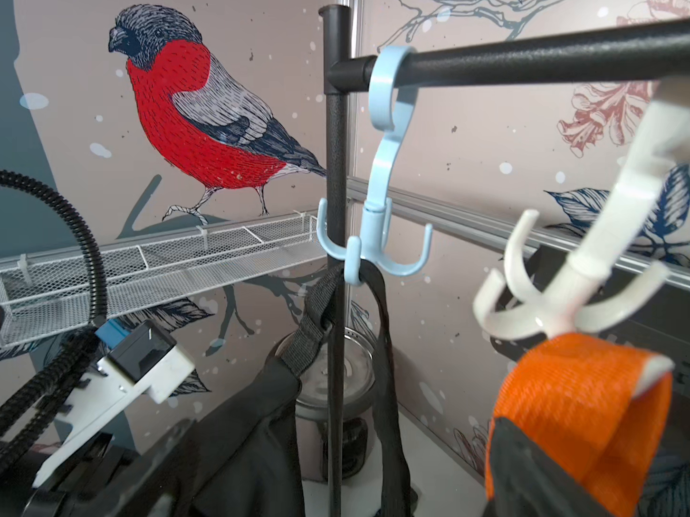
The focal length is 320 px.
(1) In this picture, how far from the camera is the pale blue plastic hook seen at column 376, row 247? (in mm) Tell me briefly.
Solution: Around 214 millimetres.
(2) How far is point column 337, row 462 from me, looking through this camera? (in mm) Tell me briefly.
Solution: Its depth is about 357 millimetres.
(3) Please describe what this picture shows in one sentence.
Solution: A black metal rack holds a light blue hook with black straps and a white hook with an orange strap, in front of walls decorated with a bird and plants, with a white mesh shelf at the left.
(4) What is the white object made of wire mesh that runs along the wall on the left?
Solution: A mesh shelf
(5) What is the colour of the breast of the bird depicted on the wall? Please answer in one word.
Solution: Red
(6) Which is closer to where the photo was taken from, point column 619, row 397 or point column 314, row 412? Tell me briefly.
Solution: It looks like point column 619, row 397 is nearer.
